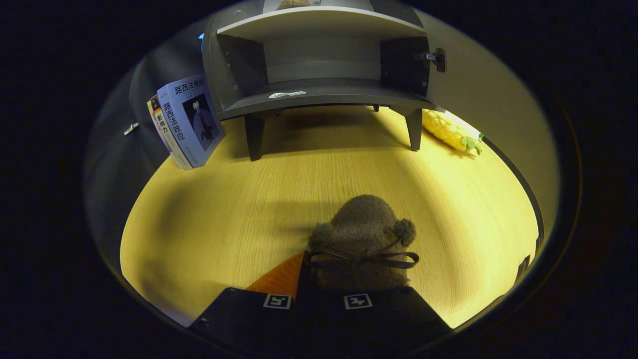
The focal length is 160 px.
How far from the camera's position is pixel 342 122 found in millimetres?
402

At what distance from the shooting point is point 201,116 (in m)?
0.268

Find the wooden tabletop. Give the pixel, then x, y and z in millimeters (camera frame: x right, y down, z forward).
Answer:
[224, 224], at (-137, 61, 192)

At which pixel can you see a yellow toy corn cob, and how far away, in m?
(448, 130), 0.279 m

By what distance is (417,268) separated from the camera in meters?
0.143

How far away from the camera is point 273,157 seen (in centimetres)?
29.6

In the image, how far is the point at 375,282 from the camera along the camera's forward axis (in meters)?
0.081

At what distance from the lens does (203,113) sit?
10.83 inches

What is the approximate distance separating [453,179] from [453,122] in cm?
16.1

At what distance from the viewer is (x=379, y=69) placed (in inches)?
13.46

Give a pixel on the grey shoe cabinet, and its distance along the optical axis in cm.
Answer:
(319, 94), 18.7 cm

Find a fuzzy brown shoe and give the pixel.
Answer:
(361, 227)

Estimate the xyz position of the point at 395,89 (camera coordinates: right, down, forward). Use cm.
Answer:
(14.1, -21.5, 24.4)

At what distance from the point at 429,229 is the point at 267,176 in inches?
10.26

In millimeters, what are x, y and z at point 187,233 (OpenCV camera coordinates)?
(-207, 84, 175)

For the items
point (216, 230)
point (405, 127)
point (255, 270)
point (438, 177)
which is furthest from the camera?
point (405, 127)

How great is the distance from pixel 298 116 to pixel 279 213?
14.29 inches

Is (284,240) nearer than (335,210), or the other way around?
(284,240)

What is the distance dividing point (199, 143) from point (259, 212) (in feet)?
0.837

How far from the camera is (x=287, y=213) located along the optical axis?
0.678 feet

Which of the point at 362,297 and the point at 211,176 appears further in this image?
the point at 211,176
